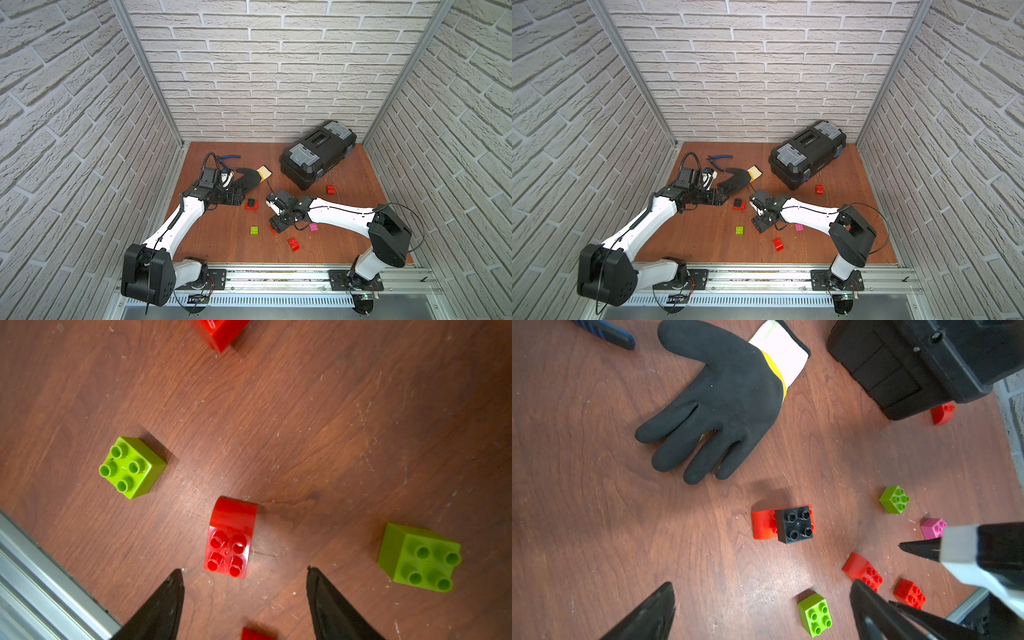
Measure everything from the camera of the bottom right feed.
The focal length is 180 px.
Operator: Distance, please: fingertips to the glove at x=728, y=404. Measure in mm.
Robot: about 190 millimeters
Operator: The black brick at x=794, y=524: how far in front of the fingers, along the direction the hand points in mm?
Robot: about 82 millimeters
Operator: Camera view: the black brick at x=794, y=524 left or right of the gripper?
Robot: right
